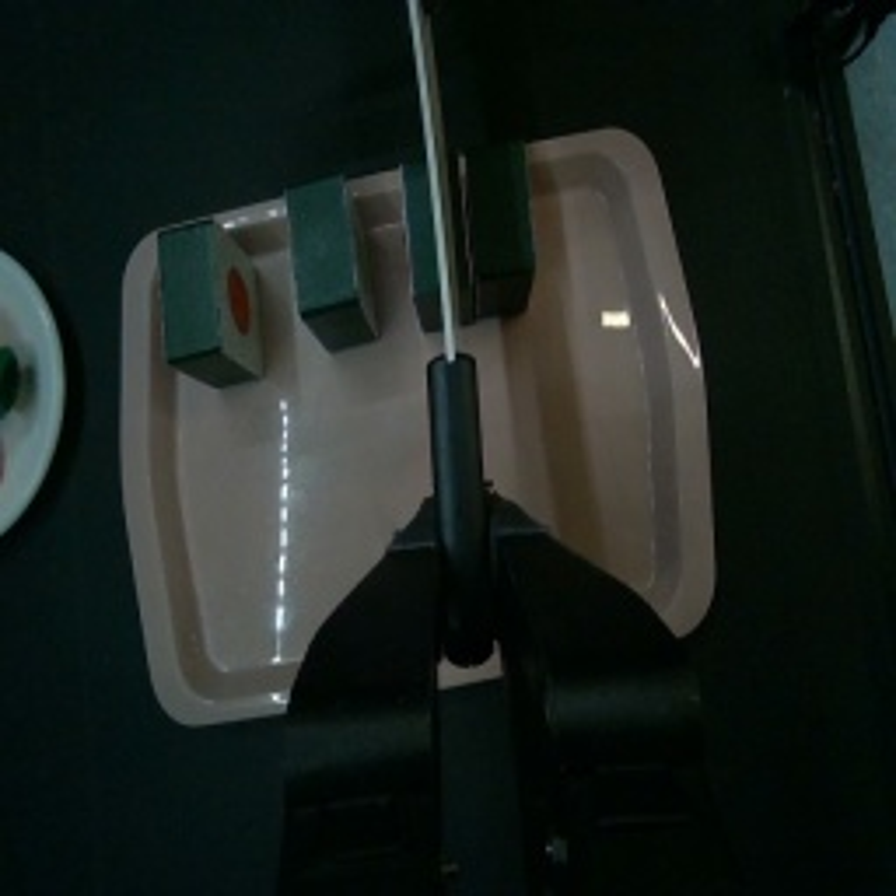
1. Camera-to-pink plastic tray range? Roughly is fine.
Approximately 21 centimeters
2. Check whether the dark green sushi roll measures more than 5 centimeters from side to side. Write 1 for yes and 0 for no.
0
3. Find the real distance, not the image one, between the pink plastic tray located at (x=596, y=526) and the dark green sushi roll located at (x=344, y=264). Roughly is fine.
Approximately 12 centimeters
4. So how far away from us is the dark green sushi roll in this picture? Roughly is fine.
Approximately 19 centimeters
